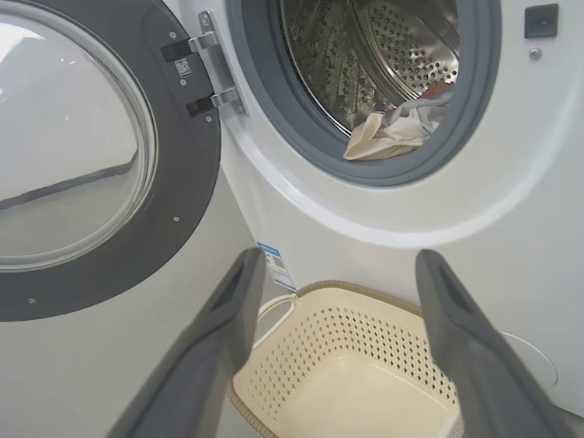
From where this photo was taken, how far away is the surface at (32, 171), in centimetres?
46.5 centimeters
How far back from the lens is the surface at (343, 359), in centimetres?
63.6 centimeters
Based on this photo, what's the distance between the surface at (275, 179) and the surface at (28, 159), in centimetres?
30.7 centimeters
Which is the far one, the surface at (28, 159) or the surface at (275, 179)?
the surface at (275, 179)
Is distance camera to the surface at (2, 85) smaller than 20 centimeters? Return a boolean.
false
